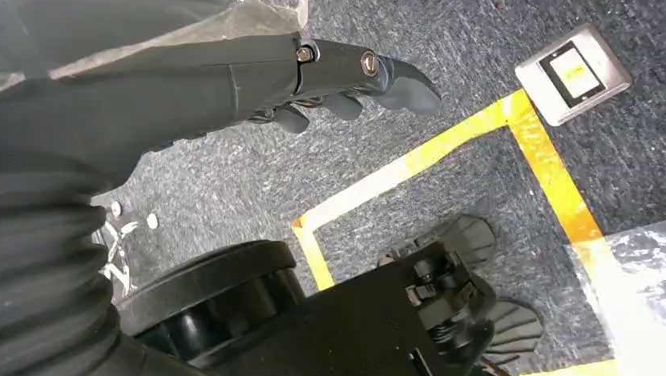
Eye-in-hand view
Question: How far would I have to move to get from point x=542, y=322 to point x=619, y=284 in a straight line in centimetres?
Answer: 12.7 cm

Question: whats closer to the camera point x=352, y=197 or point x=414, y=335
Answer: point x=414, y=335

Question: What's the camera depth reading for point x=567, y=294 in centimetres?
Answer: 53.8 cm

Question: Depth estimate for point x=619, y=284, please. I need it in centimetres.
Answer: 50.6 cm

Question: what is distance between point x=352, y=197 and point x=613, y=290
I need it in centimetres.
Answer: 46.5 cm

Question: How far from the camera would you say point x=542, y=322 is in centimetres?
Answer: 55.6 cm

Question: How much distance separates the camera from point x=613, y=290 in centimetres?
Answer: 50.9 cm

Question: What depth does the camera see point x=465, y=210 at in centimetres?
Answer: 61.2 cm

